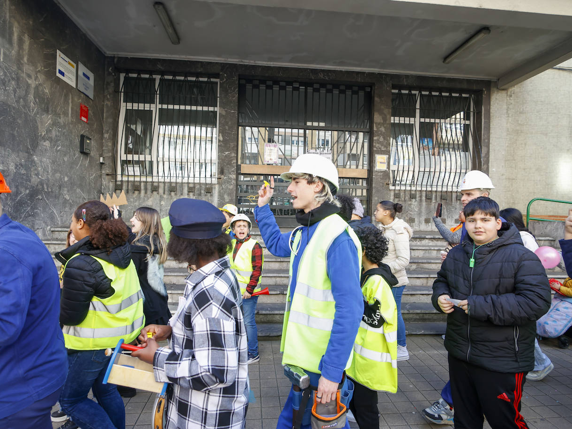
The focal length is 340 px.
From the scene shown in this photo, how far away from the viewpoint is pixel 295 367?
1.97 meters

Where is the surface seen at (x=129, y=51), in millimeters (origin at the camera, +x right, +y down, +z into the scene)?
(-3502, -3644, 7750)

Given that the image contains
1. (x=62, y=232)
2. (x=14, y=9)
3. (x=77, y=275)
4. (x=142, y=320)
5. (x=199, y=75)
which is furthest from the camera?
(x=199, y=75)

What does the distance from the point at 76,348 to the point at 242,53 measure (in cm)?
704

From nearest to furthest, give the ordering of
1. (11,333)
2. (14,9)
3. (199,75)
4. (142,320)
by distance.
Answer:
(11,333)
(142,320)
(14,9)
(199,75)

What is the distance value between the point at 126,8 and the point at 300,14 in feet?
10.2

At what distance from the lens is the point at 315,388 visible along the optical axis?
6.39ft

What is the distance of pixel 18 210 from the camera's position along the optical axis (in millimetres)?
5376

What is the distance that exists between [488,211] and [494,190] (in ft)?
23.7

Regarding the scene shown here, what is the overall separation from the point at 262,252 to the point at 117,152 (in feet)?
18.3

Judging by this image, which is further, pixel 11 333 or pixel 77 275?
pixel 77 275

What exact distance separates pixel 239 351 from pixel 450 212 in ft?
27.0

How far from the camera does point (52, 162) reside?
612 cm

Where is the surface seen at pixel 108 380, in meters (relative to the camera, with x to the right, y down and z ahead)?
(-0.82, 0.76, 1.60)

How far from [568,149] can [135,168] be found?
10748 millimetres

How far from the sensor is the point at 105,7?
6177 millimetres

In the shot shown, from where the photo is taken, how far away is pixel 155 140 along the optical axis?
26.9 feet

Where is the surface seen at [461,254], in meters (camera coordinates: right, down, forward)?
(1.27, 0.29, 2.48)

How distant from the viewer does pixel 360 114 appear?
8.74 meters

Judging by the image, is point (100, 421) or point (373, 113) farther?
point (373, 113)

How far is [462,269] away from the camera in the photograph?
2426mm

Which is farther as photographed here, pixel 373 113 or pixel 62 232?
pixel 373 113

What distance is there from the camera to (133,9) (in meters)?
6.19
